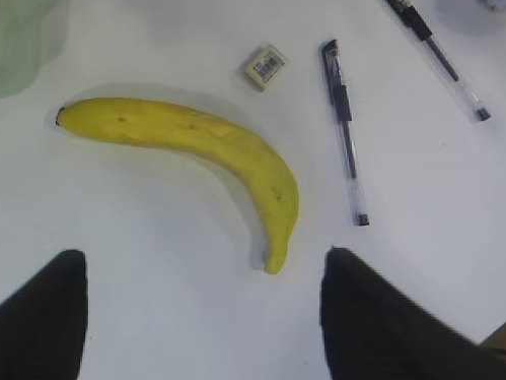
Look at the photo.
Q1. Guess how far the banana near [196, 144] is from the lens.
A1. ~34.9 cm

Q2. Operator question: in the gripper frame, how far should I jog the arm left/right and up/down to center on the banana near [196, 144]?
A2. left: 0.4 cm, then down: 4.7 cm

